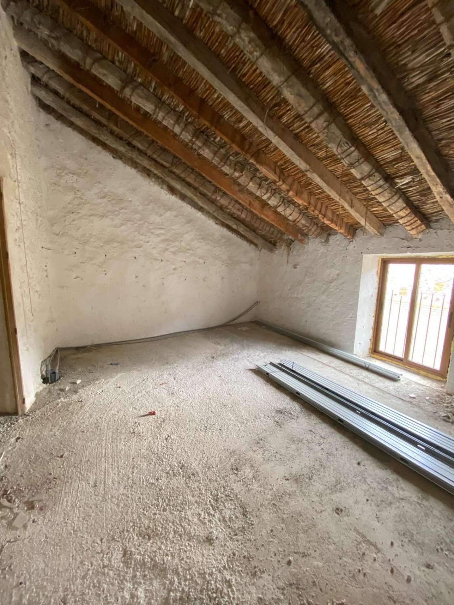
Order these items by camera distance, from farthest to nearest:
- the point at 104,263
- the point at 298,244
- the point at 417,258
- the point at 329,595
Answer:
the point at 298,244, the point at 104,263, the point at 417,258, the point at 329,595

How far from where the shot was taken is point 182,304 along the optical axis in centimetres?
425

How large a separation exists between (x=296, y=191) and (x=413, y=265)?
1.77 meters

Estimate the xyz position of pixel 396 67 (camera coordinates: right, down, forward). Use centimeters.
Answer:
(97, -135, 139)

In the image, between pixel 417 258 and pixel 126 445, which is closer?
pixel 126 445

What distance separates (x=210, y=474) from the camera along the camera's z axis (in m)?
1.47

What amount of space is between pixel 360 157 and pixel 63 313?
3.77 meters

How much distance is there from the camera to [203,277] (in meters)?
4.39

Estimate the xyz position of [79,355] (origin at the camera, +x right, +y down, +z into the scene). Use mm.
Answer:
(-1940, 692, 3166)

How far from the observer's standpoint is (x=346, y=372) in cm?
291

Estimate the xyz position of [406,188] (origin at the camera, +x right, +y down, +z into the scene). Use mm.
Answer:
(1619, -1032, 2174)

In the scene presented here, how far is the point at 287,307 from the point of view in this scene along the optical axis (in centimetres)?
442

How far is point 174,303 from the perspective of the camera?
4.17m

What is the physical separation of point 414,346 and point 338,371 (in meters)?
1.01

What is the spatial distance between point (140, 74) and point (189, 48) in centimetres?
72

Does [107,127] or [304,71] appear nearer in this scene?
[304,71]

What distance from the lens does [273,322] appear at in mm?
4777

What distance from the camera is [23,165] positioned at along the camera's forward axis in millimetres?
2213

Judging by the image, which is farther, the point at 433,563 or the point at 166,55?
the point at 166,55

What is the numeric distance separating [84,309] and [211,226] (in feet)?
8.00

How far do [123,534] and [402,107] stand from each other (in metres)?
2.83

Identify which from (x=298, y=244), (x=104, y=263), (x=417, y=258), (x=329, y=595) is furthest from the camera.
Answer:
(x=298, y=244)

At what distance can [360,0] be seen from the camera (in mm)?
1188
